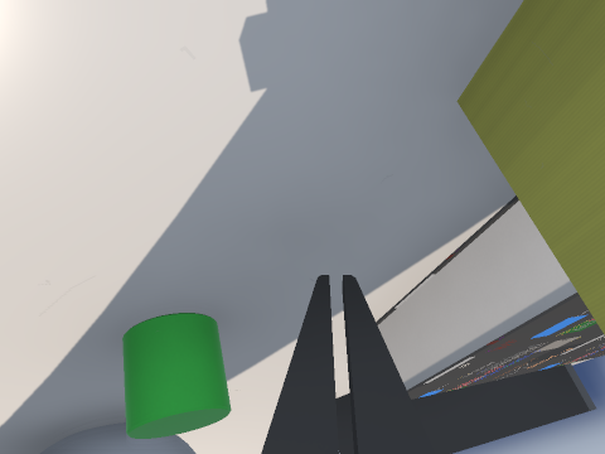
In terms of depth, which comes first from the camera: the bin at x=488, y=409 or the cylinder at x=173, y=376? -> cylinder
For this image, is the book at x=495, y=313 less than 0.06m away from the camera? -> no
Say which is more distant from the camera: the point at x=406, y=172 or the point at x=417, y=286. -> point at x=417, y=286
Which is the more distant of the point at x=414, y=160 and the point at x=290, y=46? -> point at x=414, y=160
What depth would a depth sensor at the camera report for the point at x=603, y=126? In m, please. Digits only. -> 0.066
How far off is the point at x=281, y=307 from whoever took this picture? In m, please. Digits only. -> 0.168
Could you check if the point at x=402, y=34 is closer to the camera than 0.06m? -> no
